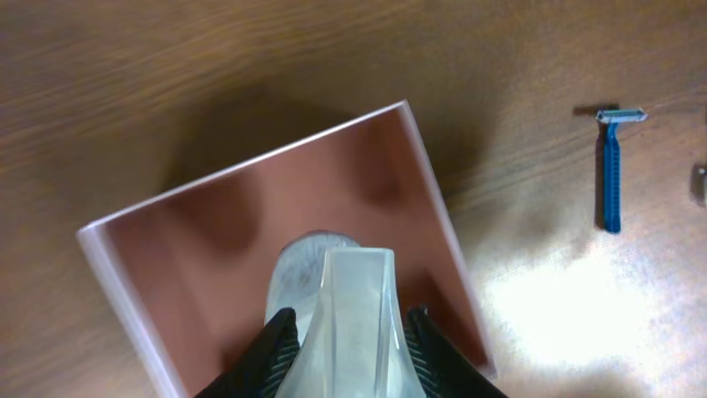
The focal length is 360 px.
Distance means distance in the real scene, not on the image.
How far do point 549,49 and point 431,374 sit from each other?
0.343m

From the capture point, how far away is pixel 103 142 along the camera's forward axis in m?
0.273

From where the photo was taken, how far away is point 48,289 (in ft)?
0.908

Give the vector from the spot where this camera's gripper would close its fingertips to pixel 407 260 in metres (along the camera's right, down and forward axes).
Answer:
(0.047, 0.020, 0.221)

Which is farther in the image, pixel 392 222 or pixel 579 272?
pixel 579 272

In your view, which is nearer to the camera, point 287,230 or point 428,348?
point 428,348

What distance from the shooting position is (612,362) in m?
0.358

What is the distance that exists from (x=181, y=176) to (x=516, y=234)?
0.965ft

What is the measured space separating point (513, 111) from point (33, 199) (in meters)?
0.396

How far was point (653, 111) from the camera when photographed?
1.108ft

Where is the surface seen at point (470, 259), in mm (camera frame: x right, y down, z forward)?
(105, 54, 325)

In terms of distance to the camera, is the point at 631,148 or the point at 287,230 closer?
the point at 287,230

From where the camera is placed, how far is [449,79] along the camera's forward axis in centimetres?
30.8

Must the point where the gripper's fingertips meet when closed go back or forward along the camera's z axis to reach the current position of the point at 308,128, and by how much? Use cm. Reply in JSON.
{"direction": "forward", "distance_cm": 19.9}

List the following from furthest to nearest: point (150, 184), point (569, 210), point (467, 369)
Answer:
point (569, 210) → point (150, 184) → point (467, 369)

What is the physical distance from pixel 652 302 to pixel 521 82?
260mm

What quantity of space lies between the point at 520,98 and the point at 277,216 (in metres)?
0.237

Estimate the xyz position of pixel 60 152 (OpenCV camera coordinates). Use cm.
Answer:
(-22.4, -3.6, 27.0)

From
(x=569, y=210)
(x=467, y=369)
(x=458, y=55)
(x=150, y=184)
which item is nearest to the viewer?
(x=467, y=369)

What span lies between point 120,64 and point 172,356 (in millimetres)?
236

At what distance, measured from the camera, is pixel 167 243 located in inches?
11.25

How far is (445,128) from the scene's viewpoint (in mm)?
311

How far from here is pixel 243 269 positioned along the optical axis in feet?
0.973

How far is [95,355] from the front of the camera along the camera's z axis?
286mm

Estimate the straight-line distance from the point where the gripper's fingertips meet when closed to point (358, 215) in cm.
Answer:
21.2

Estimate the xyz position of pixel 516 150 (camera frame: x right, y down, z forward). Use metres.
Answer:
(0.146, -0.044, 0.322)

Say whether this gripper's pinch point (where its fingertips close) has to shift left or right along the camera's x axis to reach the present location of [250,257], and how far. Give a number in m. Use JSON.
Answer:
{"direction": "left", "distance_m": 0.085}
